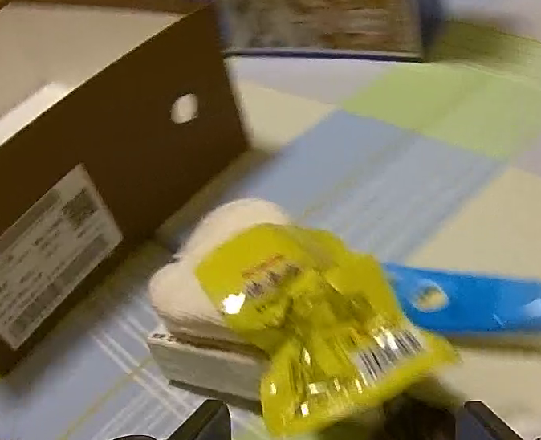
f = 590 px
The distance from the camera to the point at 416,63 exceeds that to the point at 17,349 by 0.150m.
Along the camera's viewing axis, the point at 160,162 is 0.390m out.
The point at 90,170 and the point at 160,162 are 0.055m apart.
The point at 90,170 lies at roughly 0.349m from the camera.
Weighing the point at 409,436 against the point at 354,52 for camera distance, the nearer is the point at 409,436.
